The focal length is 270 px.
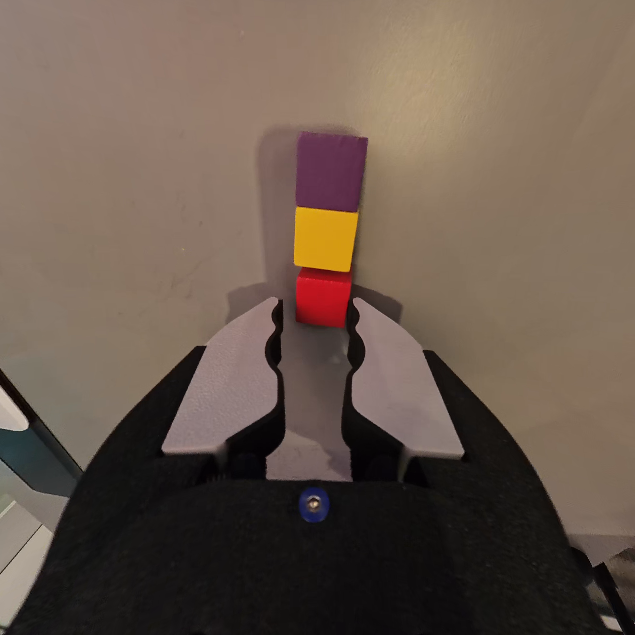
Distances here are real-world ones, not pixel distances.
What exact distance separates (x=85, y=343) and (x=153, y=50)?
193mm

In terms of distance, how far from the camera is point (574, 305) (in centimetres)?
13.7

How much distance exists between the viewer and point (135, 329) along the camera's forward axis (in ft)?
0.61

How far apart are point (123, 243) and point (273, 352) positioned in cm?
12.0

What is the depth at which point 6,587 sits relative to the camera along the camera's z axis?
6.659ft

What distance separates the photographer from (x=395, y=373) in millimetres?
84

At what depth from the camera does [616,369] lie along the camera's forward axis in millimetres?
152

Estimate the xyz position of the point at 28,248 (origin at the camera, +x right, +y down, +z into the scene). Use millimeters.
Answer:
(-176, -42, 163)

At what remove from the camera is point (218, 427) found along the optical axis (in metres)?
0.07

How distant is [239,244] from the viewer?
144 millimetres

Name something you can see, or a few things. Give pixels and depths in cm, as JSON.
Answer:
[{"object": "red cube", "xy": [322, 298], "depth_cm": 12.7}]

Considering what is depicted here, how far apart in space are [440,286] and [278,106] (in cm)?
11.2

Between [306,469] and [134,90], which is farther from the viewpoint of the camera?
[306,469]

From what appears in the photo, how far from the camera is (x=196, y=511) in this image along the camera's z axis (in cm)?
4.8

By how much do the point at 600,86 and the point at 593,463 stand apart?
237 mm

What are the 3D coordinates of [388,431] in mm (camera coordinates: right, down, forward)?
(18, 28, 67)

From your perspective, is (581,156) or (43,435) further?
(43,435)
